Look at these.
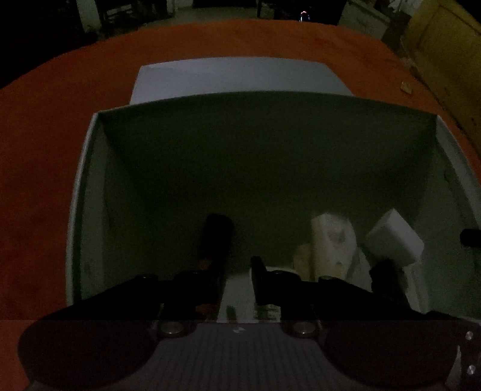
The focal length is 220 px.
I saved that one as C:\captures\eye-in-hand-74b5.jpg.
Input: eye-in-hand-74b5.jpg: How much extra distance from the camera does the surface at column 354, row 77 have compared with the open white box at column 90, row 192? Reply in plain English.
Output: The distance from the camera to the surface at column 354, row 77 minus the distance to the open white box at column 90, row 192 comes out to 12.1 in.
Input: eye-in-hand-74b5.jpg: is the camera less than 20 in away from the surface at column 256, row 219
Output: Yes.
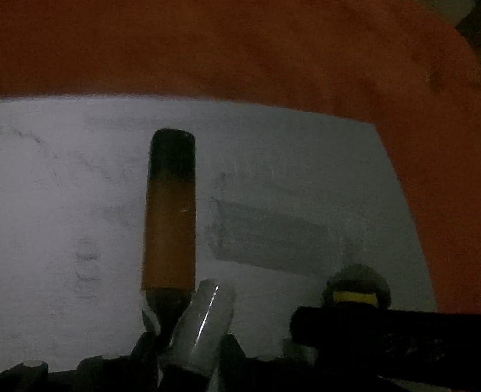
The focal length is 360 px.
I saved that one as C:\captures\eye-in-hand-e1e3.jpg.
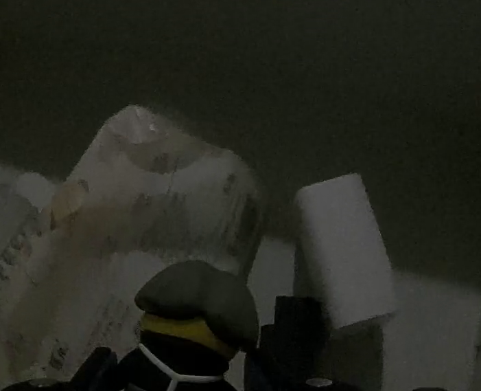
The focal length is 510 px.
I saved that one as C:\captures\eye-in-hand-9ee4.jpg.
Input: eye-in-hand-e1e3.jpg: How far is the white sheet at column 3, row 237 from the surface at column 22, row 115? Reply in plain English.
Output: Measured in 3D, the distance from the white sheet at column 3, row 237 to the surface at column 22, row 115 is 3.3 in.
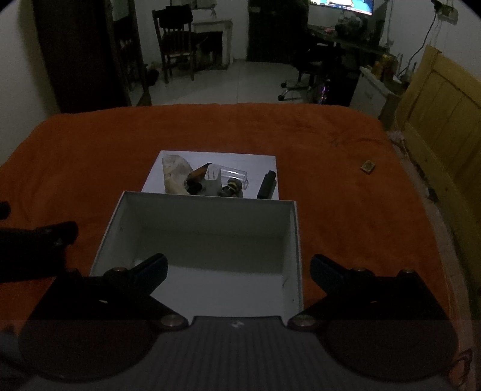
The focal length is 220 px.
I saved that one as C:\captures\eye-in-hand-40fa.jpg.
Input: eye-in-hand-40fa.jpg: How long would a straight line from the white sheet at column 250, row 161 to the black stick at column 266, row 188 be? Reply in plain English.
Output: A straight line from the white sheet at column 250, row 161 to the black stick at column 266, row 188 would be 5.2 in long.
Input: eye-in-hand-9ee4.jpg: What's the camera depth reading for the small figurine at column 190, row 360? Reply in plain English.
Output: The camera sees the small figurine at column 190, row 360 at a depth of 4.8 in.
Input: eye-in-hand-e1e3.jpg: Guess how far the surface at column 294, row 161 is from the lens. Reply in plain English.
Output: The surface at column 294, row 161 has a depth from the camera of 9.8 in.
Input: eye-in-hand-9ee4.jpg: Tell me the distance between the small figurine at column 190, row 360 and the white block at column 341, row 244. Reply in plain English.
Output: The small figurine at column 190, row 360 and the white block at column 341, row 244 are 3.3 in apart.
